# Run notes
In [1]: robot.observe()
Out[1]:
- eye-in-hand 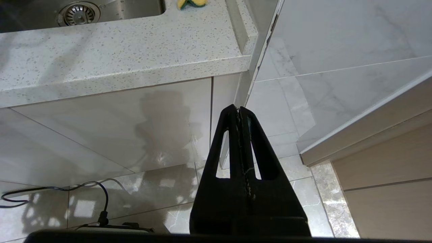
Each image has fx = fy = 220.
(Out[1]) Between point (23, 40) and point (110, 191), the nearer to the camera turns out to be point (23, 40).
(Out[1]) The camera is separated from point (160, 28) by 32.9 centimetres.
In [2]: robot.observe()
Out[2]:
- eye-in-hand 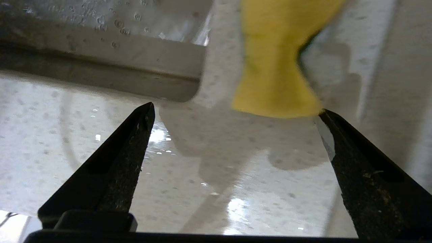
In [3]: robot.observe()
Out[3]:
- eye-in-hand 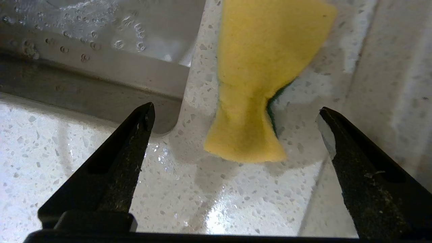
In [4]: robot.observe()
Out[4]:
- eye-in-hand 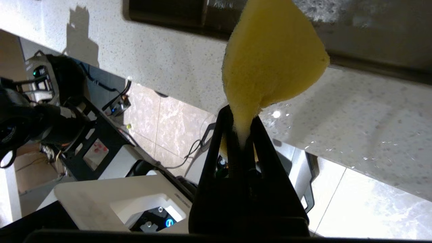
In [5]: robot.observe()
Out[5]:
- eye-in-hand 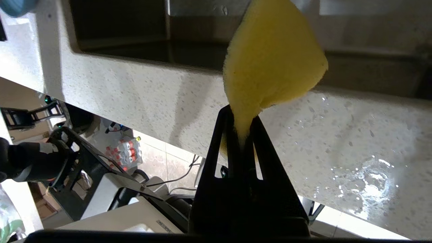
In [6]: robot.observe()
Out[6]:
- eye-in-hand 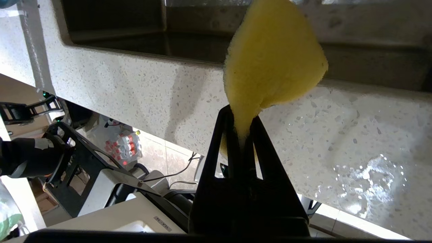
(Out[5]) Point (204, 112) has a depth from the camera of 23.9 centimetres.
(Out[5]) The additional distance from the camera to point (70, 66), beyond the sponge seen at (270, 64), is 27.4 centimetres.
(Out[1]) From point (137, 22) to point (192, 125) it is 29.7 centimetres.
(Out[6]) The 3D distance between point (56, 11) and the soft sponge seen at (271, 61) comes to 38.3 centimetres.
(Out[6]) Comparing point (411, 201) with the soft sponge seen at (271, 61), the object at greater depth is point (411, 201).
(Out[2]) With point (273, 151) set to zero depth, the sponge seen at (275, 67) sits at -2.6 centimetres.
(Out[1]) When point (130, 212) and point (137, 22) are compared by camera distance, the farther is point (130, 212).
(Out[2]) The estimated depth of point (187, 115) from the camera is 13.8 centimetres.
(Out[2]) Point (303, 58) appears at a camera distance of 12.9 centimetres.
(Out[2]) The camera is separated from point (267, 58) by 11.2 centimetres.
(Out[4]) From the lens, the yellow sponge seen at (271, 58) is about 10.1 centimetres away.
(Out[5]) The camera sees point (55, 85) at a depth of 43.4 centimetres.
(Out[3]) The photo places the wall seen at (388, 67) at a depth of 10.9 centimetres.
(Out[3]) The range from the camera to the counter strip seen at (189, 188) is 14.5 centimetres.
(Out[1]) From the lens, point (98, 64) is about 30.2 centimetres away.
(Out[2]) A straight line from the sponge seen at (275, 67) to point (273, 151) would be 5.4 centimetres long.
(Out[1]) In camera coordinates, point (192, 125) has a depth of 57.5 centimetres.
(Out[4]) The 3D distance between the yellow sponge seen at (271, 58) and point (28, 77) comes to 275.2 centimetres.
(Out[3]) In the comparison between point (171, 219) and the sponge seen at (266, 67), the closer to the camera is the sponge seen at (266, 67).
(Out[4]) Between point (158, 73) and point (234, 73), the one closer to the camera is point (234, 73).
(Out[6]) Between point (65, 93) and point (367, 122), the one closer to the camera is point (367, 122).
